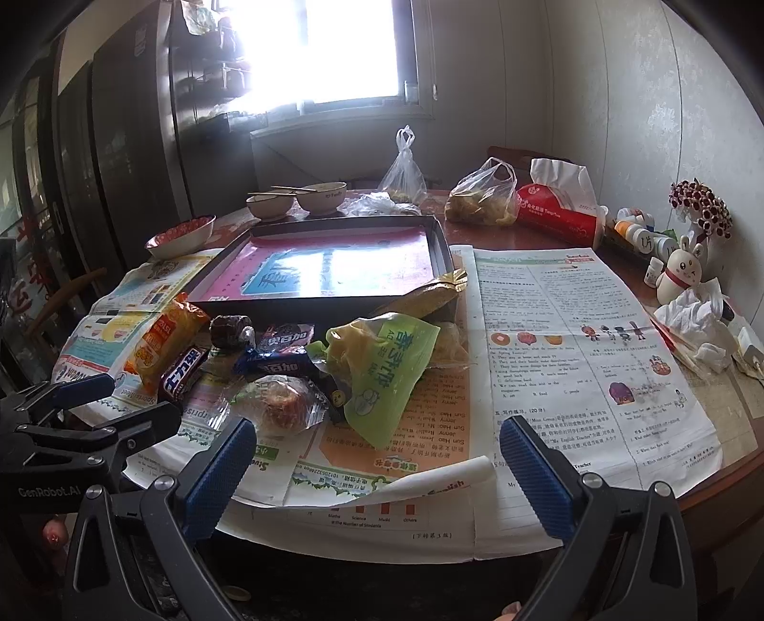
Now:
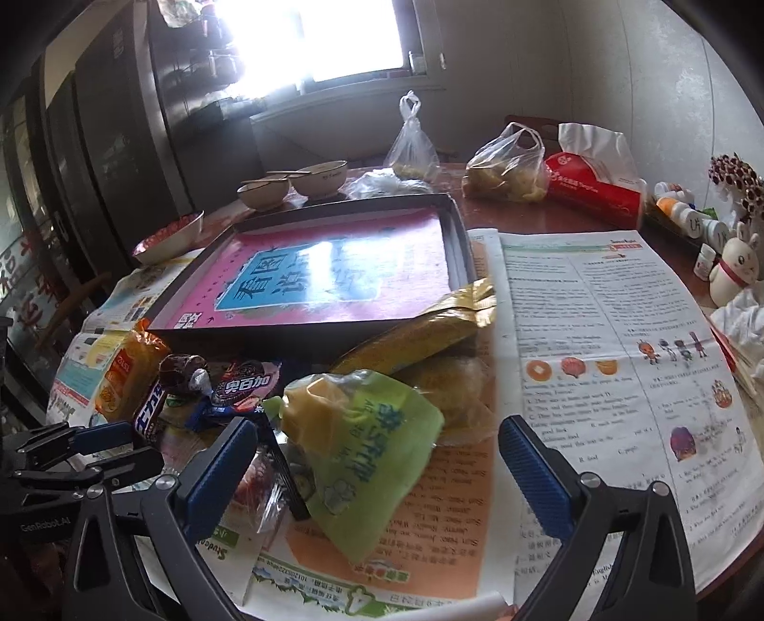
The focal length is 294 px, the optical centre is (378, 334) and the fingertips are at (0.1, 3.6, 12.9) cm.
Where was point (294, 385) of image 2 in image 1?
[336, 327]
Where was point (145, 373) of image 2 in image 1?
[185, 336]
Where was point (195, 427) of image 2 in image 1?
[239, 372]
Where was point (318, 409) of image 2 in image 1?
[358, 336]
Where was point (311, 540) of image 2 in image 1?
[340, 446]
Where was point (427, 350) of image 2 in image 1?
[422, 311]
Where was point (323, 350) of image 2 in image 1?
[344, 317]
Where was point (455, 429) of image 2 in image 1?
[442, 360]
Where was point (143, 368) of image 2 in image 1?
[183, 331]
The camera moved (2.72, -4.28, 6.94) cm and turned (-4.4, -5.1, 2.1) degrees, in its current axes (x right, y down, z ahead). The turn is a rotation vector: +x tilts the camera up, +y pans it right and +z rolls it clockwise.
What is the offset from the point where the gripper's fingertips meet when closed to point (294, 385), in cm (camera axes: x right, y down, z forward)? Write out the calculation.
Match in image 1: (336, 327)
Lens distortion: small
Without the rotation = (336, 327) rotated by (4.4, 5.1, -2.1) degrees = (362, 306)
Shift in y = 306 - 385 = -79 px
Pixels from centre = 306 - 334 = -28 px
Depth = (focal length * move down - pixels from centre * move ahead) / shift = (294 * (-4.28) - (-28) * 6.94) / (-79) = (-1258.32 - (-194.32)) / (-79) = -1064 / (-79) = 13.5 cm
Right of the camera ~ -4.0 cm
Down from the camera ~ 2.5 cm
From the fingertips = (right, down, depth) - fingertips = (-4.0, 2.5, 13.5) - (0.1, 3.6, 12.9) = (-4.1, -1.1, 0.6) cm
Is that point where the fingertips would close? maybe
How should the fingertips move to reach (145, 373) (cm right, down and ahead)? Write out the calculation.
Match in image 1: (185, 336)
Lens distortion: too large to triangulate
Estimated depth ~ 18.4 cm
Right of the camera ~ -19.2 cm
Down from the camera ~ 3.2 cm
From the fingertips = (right, down, depth) - fingertips = (-19.2, 3.2, 18.4) - (0.1, 3.6, 12.9) = (-19.3, -0.4, 5.5) cm
Is that point where the fingertips would close? no
